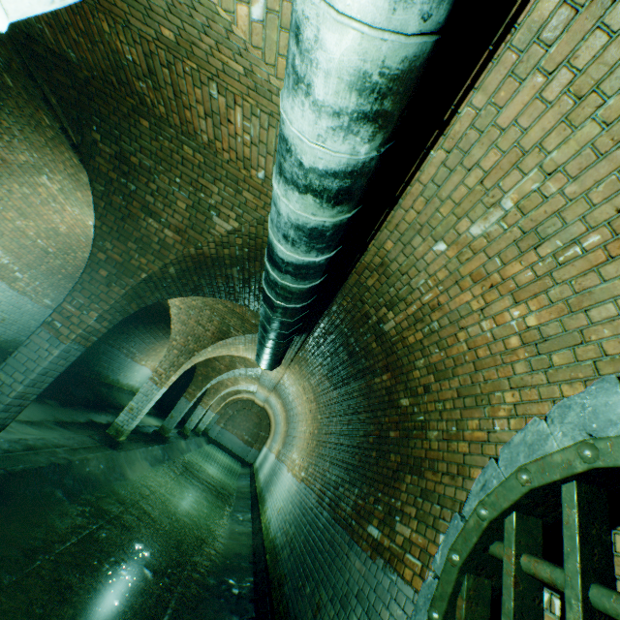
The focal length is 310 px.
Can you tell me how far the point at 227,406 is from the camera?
26938 mm

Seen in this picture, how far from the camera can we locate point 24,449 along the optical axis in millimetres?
5254

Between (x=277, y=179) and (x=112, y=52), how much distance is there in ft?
9.09

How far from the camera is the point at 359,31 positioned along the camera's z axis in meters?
1.05

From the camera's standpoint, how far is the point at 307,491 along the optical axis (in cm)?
688

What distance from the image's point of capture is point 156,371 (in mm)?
8906

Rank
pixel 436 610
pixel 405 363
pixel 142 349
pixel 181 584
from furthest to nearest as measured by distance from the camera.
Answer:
pixel 142 349
pixel 181 584
pixel 405 363
pixel 436 610

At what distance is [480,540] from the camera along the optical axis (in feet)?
5.03

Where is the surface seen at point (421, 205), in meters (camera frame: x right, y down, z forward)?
(0.92, -0.86, 2.56)

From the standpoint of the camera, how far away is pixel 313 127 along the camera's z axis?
55.7 inches

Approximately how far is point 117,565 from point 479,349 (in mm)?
6180

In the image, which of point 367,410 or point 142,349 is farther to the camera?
point 142,349

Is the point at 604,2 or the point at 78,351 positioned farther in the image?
the point at 78,351

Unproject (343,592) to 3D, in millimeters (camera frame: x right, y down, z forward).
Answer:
(372, 3140, 3447)

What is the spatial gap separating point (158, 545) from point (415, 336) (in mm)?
6622

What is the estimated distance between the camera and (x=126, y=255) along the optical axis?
14.8ft

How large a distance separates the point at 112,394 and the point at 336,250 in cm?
1895

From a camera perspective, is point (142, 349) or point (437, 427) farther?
point (142, 349)

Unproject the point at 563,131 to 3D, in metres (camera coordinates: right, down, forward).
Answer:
(1.32, -0.93, 1.61)

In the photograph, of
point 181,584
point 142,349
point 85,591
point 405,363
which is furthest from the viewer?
point 142,349

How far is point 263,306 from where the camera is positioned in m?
3.92

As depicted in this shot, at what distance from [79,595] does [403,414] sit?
15.3 ft

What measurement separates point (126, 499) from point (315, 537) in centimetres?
450
